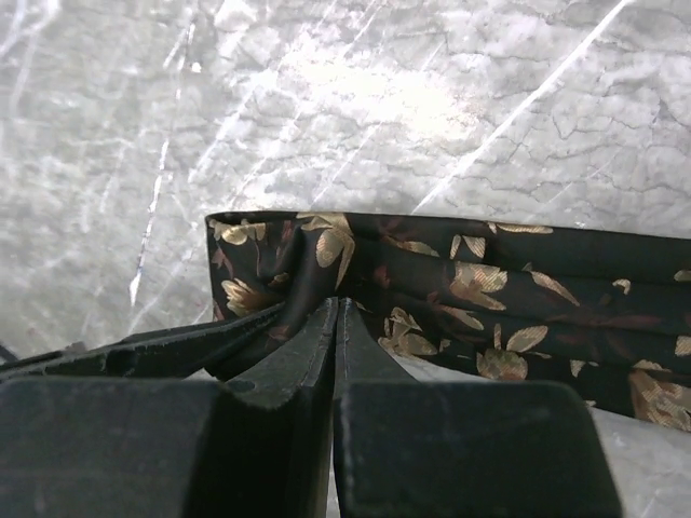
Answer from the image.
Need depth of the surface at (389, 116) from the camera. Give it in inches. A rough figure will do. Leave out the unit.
7
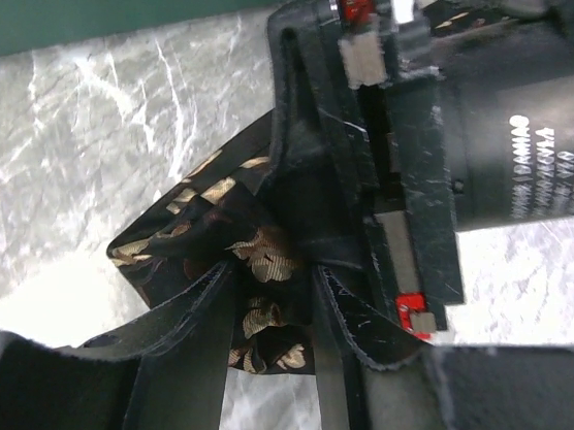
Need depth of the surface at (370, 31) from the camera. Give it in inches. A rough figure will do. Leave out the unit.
3
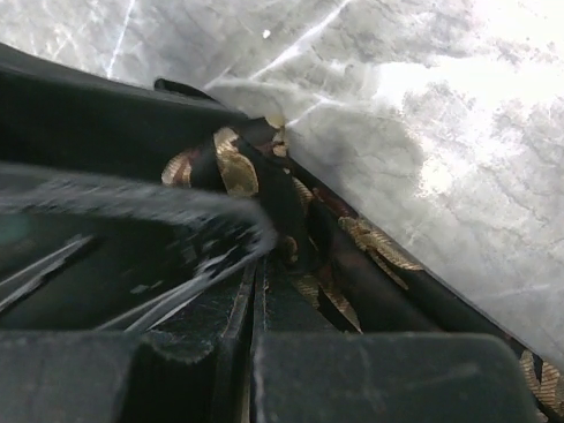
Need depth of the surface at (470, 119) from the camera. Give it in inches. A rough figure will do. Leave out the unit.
5
